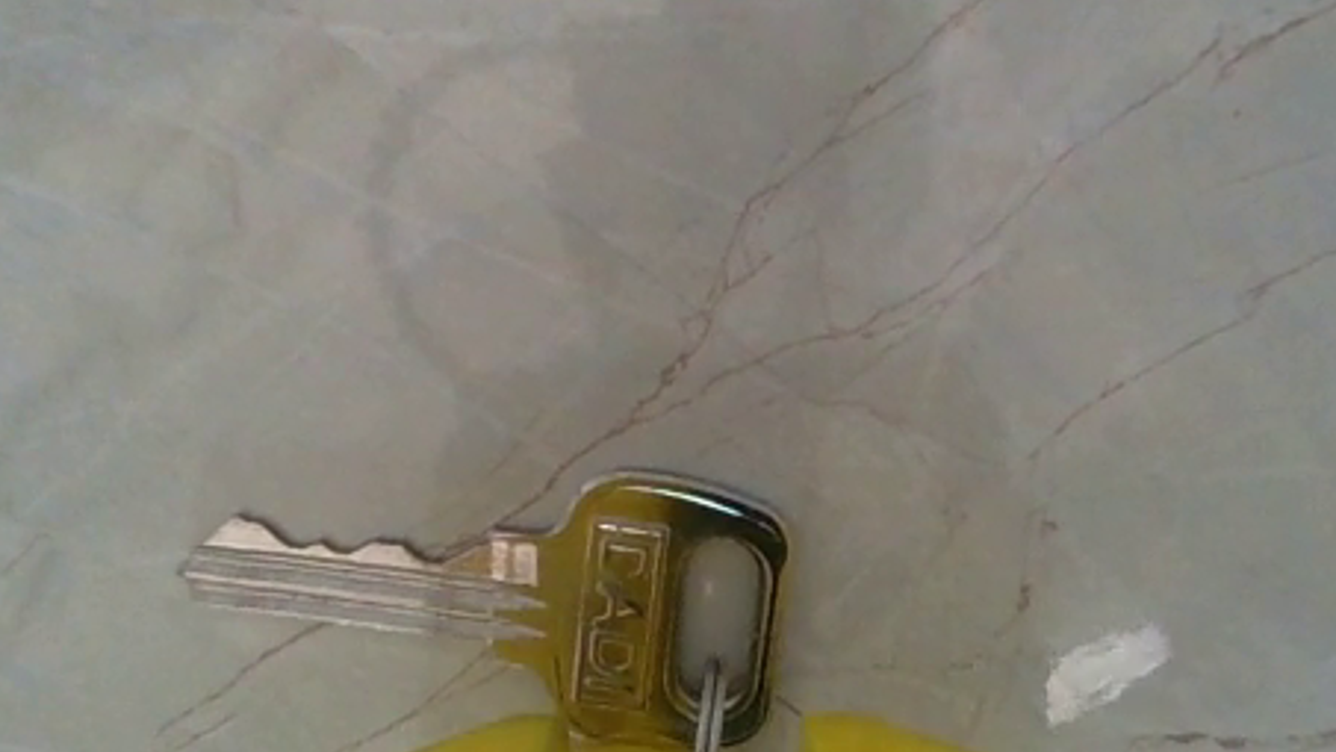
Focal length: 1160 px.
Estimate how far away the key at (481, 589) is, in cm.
10.2
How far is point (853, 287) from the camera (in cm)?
9.5
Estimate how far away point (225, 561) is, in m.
0.103
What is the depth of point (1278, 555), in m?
0.097
